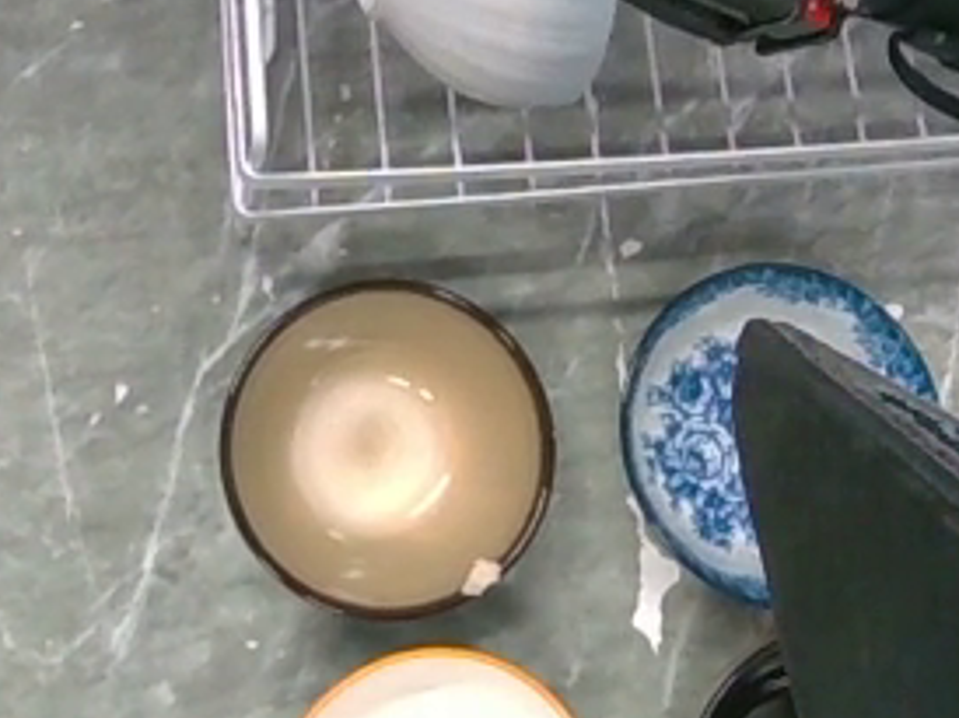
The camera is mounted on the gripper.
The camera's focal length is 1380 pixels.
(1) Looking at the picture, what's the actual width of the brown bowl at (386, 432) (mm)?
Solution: Something like 112 millimeters.
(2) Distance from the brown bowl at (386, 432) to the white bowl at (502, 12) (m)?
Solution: roughly 0.177 meters
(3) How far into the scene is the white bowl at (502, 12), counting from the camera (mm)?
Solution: The white bowl at (502, 12) sits about 409 millimeters away.
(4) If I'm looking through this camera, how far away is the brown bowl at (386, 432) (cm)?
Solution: 50.6 centimeters.
